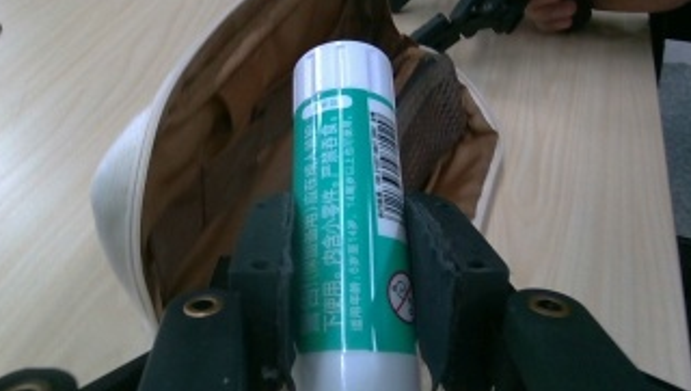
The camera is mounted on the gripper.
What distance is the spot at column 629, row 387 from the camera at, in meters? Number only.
0.058
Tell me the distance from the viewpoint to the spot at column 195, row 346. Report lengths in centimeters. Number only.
6.0
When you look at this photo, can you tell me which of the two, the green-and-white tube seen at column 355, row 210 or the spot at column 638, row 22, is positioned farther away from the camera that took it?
spot at column 638, row 22
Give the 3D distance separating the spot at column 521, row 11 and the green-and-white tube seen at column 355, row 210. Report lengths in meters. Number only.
0.261
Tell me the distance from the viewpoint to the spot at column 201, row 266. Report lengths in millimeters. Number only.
190
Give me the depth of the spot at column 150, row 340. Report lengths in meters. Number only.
0.209
